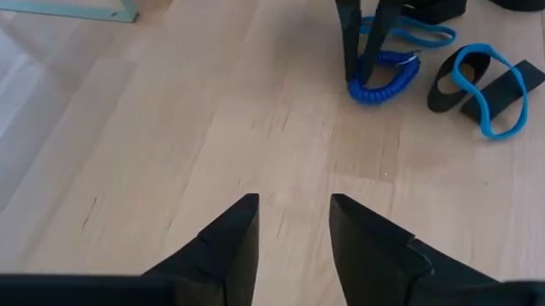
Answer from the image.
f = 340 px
Given point [148, 5] and point [282, 102], return the one farther from the camera.
Answer: point [148, 5]
Work out how much farther point [109, 104] lies from the camera than point [279, 194] does. Answer in centimetres. Leave out the unit.
Answer: 5.8
Estimate the distance between the camera and point [163, 167]. Answer in centimetres. Leave out the unit.
Answer: 25.4
If you measured straight from point [348, 78] to point [282, 102] with a ruler, what would you get? Answer in centimetres. Leave out the unit.
Answer: 5.3
